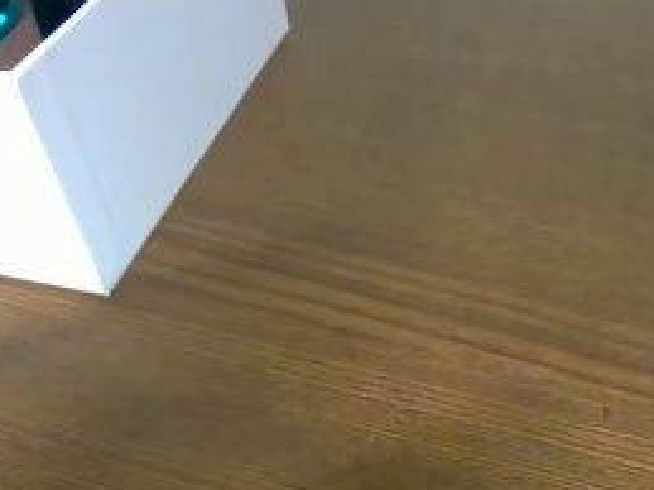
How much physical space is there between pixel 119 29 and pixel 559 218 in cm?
17.2

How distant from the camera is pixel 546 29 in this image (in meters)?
0.417

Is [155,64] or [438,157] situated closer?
[155,64]

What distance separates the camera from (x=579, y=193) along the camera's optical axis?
0.324 meters

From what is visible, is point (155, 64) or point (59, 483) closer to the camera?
point (59, 483)

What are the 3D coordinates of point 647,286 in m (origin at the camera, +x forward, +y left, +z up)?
(0.285, -0.116, -0.015)

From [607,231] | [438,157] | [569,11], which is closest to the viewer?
[607,231]

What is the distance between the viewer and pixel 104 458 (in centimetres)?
25.7

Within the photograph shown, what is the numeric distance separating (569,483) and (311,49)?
262 millimetres

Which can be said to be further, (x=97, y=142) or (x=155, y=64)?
(x=155, y=64)

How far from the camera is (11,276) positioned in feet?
1.039

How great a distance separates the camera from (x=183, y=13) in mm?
325

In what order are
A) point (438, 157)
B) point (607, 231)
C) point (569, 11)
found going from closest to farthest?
1. point (607, 231)
2. point (438, 157)
3. point (569, 11)

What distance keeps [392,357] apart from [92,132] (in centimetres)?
12.3

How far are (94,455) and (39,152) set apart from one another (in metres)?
0.094

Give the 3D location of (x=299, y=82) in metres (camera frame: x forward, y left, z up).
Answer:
(0.397, 0.012, 0.076)

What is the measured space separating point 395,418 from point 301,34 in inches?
9.41

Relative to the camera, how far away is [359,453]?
0.248 m

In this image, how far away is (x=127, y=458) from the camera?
0.256 m

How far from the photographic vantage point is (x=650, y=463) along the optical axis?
234mm

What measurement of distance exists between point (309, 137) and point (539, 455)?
181 mm

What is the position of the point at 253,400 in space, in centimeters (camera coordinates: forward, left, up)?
(26.7, 2.3, -5.1)

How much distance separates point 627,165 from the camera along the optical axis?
0.334m
